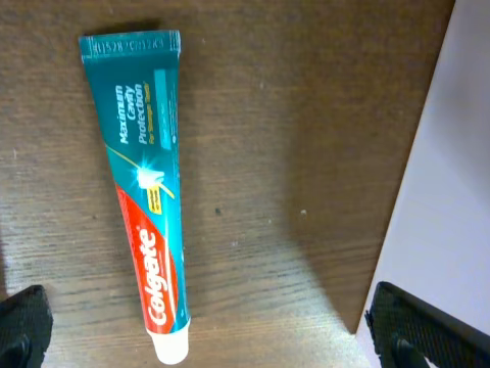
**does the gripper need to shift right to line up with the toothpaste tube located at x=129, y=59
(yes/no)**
No

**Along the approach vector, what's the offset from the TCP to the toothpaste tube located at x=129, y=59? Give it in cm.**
4.9 cm

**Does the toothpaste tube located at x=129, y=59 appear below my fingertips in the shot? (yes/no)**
No

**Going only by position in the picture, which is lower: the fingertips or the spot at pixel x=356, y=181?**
The fingertips

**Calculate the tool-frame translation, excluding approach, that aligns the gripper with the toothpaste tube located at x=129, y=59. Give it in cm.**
Left 2.8 cm, up 6.1 cm

